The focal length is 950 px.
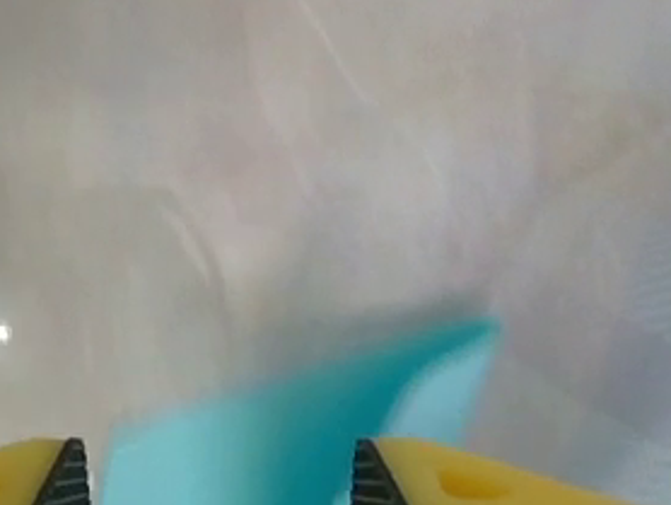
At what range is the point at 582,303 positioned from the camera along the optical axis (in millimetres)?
241

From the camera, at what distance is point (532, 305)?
0.22 metres

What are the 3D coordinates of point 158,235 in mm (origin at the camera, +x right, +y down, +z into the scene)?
(-22, -2, 118)

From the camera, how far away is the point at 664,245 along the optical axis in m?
0.27

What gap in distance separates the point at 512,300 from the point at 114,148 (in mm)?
122

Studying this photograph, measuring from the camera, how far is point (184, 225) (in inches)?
4.76

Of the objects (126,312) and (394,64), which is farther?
(394,64)

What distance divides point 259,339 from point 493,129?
59mm

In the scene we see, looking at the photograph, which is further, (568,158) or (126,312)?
(568,158)

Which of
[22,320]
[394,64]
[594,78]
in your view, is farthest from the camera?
[594,78]

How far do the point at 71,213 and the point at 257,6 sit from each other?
3.4 cm

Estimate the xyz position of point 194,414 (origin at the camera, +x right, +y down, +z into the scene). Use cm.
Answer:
(-2.1, 2.3, 14.0)

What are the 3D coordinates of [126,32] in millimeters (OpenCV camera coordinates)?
(-23, -24, 100)

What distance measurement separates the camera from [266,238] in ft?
0.44

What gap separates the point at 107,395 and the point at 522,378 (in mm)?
130

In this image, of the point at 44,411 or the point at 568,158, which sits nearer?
the point at 44,411

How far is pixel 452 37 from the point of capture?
0.15 meters

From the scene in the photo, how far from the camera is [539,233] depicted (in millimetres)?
205

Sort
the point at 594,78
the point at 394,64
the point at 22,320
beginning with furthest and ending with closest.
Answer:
the point at 594,78 → the point at 394,64 → the point at 22,320

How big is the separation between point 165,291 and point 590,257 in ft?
0.45

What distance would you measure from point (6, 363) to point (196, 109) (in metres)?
0.04

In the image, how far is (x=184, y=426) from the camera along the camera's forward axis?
0.14m

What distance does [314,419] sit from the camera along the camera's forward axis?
0.16 m
